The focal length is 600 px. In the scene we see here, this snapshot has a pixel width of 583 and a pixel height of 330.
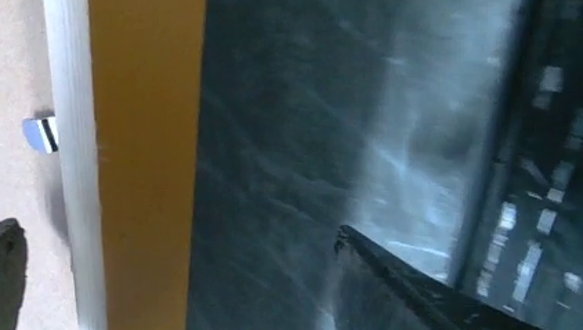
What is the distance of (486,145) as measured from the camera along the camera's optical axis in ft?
0.506

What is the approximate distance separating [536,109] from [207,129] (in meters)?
0.105

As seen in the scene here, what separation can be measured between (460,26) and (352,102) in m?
0.037

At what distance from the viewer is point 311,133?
18.3 centimetres

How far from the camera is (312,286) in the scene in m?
0.214

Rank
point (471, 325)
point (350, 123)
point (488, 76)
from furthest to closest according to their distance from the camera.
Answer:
point (350, 123)
point (488, 76)
point (471, 325)

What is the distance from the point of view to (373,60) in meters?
0.160

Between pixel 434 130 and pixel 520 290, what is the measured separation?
4.9 cm

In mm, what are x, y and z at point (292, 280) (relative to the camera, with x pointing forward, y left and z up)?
(218, 0, -42)

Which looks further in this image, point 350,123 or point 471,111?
point 350,123

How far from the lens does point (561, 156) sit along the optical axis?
0.145 m

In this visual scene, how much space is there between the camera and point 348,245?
0.442 feet

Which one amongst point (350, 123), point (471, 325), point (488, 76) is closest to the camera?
point (471, 325)

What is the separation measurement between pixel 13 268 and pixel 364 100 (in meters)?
0.100

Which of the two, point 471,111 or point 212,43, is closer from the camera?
point 471,111

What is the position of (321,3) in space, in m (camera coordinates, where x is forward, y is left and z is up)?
(0.161, -0.007, 0.043)

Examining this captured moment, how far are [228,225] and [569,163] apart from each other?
0.119 metres

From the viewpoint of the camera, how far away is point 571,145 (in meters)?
0.143

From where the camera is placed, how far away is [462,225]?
0.553 ft

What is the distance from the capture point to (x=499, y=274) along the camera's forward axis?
16.9 cm

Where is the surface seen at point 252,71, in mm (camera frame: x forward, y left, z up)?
(183, 12, 29)

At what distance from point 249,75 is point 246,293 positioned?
3.73 inches
